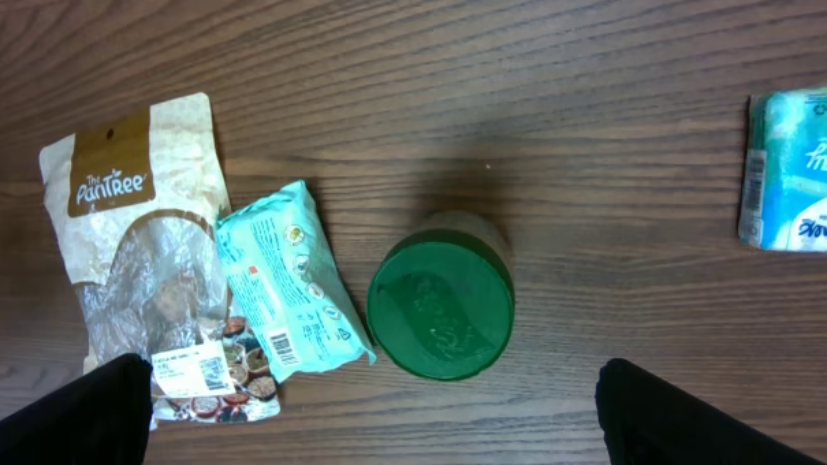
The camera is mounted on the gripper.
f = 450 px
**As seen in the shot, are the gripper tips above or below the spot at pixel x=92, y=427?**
above

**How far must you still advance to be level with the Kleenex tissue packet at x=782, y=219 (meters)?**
0.115

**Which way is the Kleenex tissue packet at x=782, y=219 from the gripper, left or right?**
right

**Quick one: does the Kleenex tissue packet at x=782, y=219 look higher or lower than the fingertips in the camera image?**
higher

